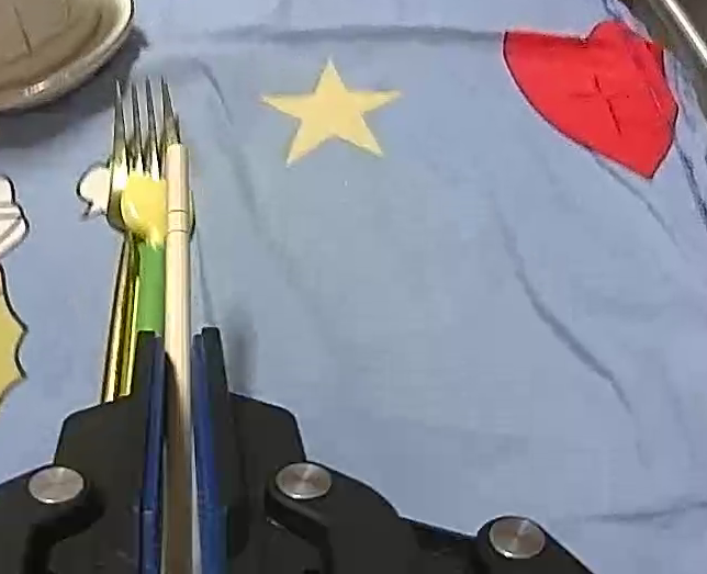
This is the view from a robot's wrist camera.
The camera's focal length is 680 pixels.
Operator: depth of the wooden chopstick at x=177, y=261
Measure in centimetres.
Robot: Roughly 13.4 cm
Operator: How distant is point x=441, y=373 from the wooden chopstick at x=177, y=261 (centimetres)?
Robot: Roughly 7.9 cm
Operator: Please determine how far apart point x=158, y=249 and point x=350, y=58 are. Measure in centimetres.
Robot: Roughly 11.6 cm
